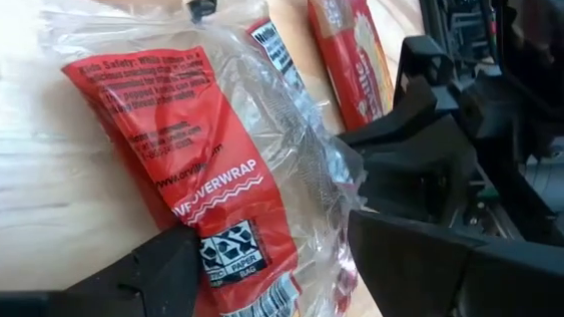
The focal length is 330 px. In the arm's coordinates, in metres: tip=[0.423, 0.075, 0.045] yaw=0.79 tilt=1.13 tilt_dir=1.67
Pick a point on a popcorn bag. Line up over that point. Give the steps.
Popcorn bag: pixel (184, 76)
Where the gripper would land: (270, 228)
Error right in the image ~ -0.037 m
Error up in the image ~ 0.044 m
Image right, in the arm's axes = (cos(yaw), sin(yaw)) = (cos(0.79), sin(0.79)) = (0.704, 0.710)
Image up, in the arm's axes = (-sin(yaw), cos(yaw)) = (-0.710, 0.704)
Move = error right * image right + error up * image up = -0.037 * (0.704, 0.710) + 0.044 * (-0.710, 0.704) = (-0.057, 0.005) m
New position = tip + move = (0.423, 0.075) + (-0.057, 0.005) = (0.366, 0.080) m
Length of the move = sqrt((-0.057)**2 + 0.005**2) = 0.057 m
Already lined up (within 0.02 m)? 0.057 >= 0.02, so no
